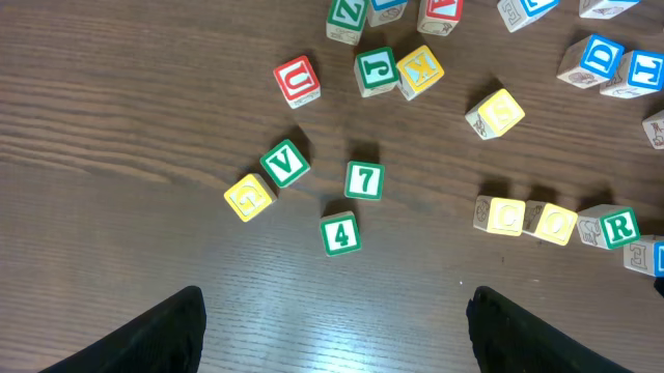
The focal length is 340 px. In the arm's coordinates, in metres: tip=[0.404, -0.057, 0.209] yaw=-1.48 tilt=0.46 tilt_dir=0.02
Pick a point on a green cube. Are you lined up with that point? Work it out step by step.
Green cube: pixel (284, 164)
Going straight down, the gripper lands at: (325, 227)
Offset right in the picture ≈ -0.034 m
Offset up in the picture ≈ 0.052 m
Picture right, in the arm's axes = (cos(yaw), sin(yaw)) = (cos(-1.48), sin(-1.48)) = (0.091, -0.996)
Picture up, in the arm's axes = (-sin(yaw), cos(yaw)) = (0.996, 0.091)
Move = offset right × picture right + offset up × picture up = -0.034 × (0.091, -0.996) + 0.052 × (0.996, 0.091) = (0.049, 0.039) m
Target = tip + move = (0.404, -0.057) + (0.049, 0.039) = (0.453, -0.018) m
Distance to move = √(0.049² + 0.039²) = 0.063 m
Lined up (within 0.02 m)? 0.063 ≥ 0.02, so no
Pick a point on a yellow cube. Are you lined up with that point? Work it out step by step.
Yellow cube: pixel (250, 196)
Going straight down, the gripper lands at: (325, 227)
Offset right in the picture ≈ -0.062 m
Offset up in the picture ≈ 0.025 m
Picture right, in the arm's axes = (cos(yaw), sin(yaw)) = (cos(-1.48), sin(-1.48)) = (0.091, -0.996)
Picture up, in the arm's axes = (-sin(yaw), cos(yaw)) = (0.996, 0.091)
Move = offset right × picture right + offset up × picture up = -0.062 × (0.091, -0.996) + 0.025 × (0.996, 0.091) = (0.019, 0.064) m
Target = tip + move = (0.404, -0.057) + (0.019, 0.064) = (0.423, 0.007) m
Distance to move = √(0.019² + 0.064²) = 0.067 m
Lined up (within 0.02 m)? 0.067 ≥ 0.02, so no
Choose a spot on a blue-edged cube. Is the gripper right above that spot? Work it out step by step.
Blue-edged cube: pixel (591, 60)
Going straight down, the gripper lands at: (325, 227)
Offset right in the picture ≈ 0.222 m
Offset up in the picture ≈ 0.141 m
Picture right, in the arm's axes = (cos(yaw), sin(yaw)) = (cos(-1.48), sin(-1.48)) = (0.091, -0.996)
Picture up, in the arm's axes = (-sin(yaw), cos(yaw)) = (0.996, 0.091)
Move = offset right × picture right + offset up × picture up = 0.222 × (0.091, -0.996) + 0.141 × (0.996, 0.091) = (0.161, -0.208) m
Target = tip + move = (0.404, -0.057) + (0.161, -0.208) = (0.565, -0.265) m
Distance to move = √(0.161² + (-0.208)²) = 0.263 m
Lined up (within 0.02 m)? 0.263 ≥ 0.02, so no
